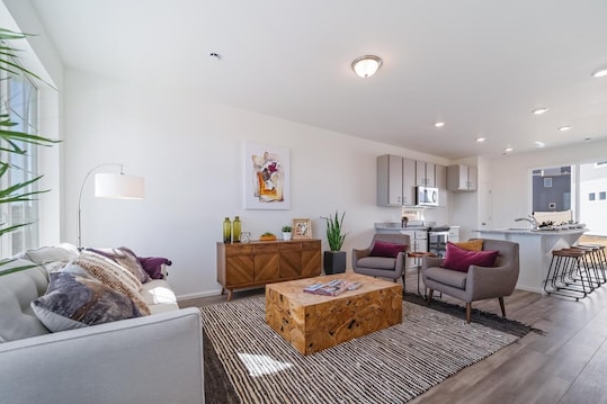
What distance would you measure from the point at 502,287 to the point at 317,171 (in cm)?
311

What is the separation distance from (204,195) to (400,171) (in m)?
3.73

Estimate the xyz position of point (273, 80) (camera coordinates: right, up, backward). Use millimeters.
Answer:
(-322, 1352, -3219)

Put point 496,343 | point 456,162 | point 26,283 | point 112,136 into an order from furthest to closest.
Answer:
1. point 456,162
2. point 112,136
3. point 496,343
4. point 26,283

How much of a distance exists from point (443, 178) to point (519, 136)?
179 centimetres

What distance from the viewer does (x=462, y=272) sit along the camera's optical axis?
9.28 ft

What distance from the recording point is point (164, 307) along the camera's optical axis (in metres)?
1.99

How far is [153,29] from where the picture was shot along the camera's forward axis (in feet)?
8.10

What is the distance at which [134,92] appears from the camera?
11.4 feet

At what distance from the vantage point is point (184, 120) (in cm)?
373

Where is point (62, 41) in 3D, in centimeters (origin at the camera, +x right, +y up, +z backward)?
(-214, 143, -271)

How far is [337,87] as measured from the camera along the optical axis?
10.9 feet

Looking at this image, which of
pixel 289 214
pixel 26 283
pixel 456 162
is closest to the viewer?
pixel 26 283

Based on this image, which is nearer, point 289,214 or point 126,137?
point 126,137

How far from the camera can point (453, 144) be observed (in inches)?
220

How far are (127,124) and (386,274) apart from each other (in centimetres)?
367

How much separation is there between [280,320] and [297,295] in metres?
0.28

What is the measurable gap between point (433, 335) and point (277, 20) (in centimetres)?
294

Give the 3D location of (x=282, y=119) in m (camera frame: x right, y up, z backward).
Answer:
(-0.31, 1.27, -4.46)

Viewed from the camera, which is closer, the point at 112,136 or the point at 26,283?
the point at 26,283

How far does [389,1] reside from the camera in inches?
80.1

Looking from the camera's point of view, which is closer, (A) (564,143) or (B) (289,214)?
(B) (289,214)

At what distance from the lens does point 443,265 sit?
10.1 feet
